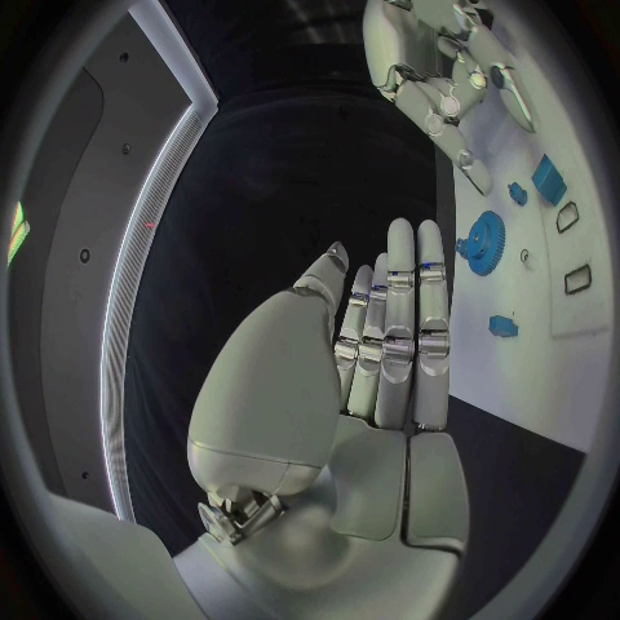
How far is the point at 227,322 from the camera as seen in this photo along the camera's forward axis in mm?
660

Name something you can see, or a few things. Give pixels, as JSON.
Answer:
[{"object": "gear", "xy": [486, 239]}, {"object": "block", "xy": [503, 327]}]

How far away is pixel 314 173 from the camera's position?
25.24 inches

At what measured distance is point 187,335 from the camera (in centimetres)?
70.8

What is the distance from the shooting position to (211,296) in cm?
69.6

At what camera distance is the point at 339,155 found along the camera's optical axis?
2.058 ft

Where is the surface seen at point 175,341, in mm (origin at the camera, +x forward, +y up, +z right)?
(725, -128, -706)

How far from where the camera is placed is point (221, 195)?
75.7 cm

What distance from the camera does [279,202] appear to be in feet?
2.174

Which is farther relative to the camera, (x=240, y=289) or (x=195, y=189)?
(x=195, y=189)

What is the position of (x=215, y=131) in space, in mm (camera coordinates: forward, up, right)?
(894, 1035, -711)

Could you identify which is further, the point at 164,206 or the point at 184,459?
the point at 164,206

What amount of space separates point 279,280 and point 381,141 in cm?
65.1

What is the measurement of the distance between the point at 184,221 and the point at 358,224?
0.962 metres

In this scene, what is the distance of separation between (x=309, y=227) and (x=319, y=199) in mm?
105

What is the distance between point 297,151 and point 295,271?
472 mm

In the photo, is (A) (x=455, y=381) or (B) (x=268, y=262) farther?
(B) (x=268, y=262)

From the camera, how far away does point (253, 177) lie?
71.6 centimetres
